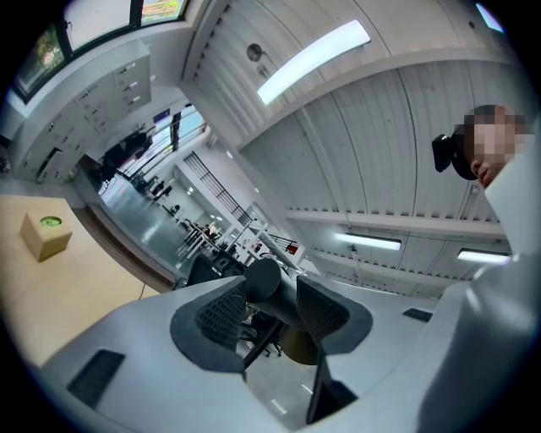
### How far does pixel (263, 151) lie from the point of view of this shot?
87.5 in

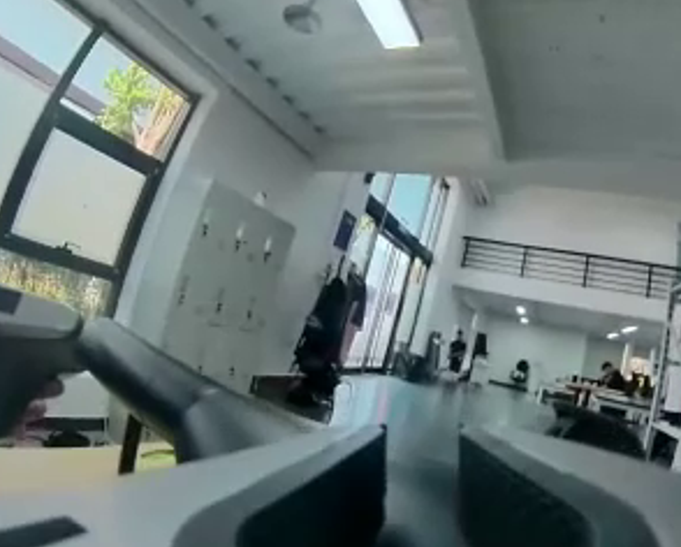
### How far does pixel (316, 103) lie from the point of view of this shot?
110.7 in

